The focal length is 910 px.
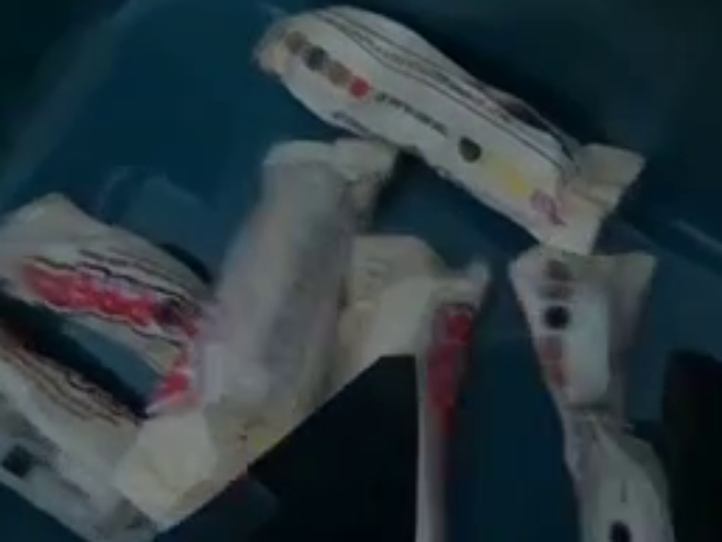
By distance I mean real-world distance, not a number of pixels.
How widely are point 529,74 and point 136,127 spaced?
86 mm

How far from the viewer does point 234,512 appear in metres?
0.069

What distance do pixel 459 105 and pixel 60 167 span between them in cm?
9.0

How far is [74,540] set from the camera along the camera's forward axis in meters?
0.184

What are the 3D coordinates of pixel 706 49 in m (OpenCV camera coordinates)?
(0.049, -0.031, 0.123)

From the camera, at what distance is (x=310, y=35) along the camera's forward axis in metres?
0.179

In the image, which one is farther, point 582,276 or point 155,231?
point 155,231

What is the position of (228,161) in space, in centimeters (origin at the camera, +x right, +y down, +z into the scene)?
(-2.7, -2.3, 19.4)

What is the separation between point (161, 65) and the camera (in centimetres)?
19.9

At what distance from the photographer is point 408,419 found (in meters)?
0.089

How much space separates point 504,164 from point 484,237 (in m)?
0.024

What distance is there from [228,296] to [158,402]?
0.068ft

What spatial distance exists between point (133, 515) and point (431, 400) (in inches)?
2.25

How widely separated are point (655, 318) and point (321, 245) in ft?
0.211

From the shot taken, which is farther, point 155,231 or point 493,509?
point 155,231

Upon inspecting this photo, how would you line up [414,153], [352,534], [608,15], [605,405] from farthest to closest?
1. [414,153]
2. [605,405]
3. [608,15]
4. [352,534]

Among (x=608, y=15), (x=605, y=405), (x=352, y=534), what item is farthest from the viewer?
(x=605, y=405)

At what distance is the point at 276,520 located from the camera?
6.7cm

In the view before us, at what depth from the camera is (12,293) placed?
183mm

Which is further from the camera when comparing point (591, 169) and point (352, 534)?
point (591, 169)

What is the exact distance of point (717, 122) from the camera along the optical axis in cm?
13.6

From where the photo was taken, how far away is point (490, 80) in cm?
17.5

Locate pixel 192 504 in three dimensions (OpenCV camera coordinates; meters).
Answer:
(-0.025, 0.035, 0.143)
